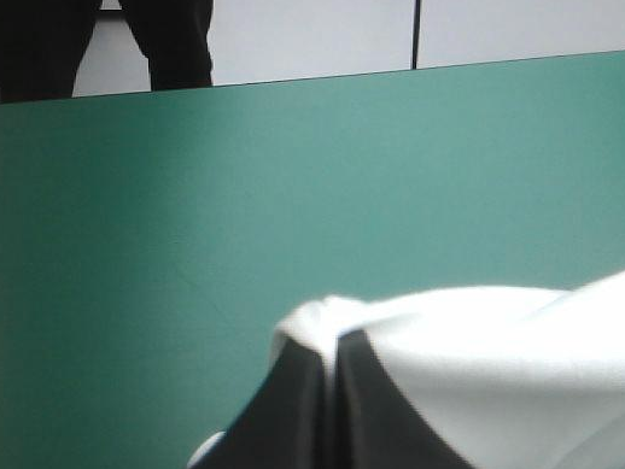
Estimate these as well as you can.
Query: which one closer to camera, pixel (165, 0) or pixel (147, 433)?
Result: Pixel (147, 433)
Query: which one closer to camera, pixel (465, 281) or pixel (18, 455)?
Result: Pixel (18, 455)
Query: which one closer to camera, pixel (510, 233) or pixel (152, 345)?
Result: Pixel (152, 345)
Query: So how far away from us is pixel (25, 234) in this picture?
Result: 56 centimetres
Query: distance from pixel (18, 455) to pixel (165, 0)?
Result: 77 centimetres
